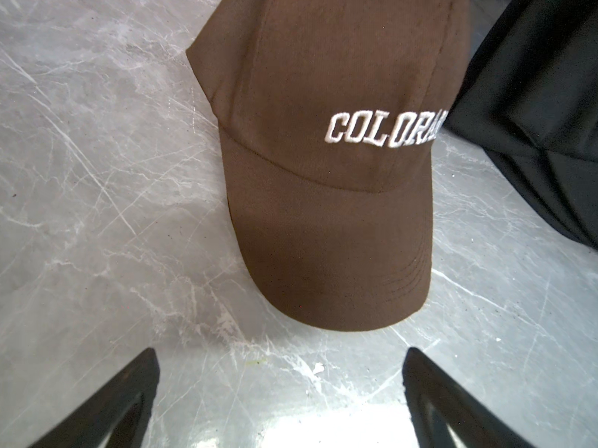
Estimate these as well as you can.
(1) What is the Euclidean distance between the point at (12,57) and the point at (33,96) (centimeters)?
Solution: 4.2 cm
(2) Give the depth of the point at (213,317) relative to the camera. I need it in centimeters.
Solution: 17.1 cm
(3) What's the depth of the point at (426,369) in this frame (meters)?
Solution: 0.085 m
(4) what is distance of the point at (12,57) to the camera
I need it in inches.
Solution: 7.5 in
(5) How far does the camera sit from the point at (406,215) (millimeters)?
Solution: 183 mm
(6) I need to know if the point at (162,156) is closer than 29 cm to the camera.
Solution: yes
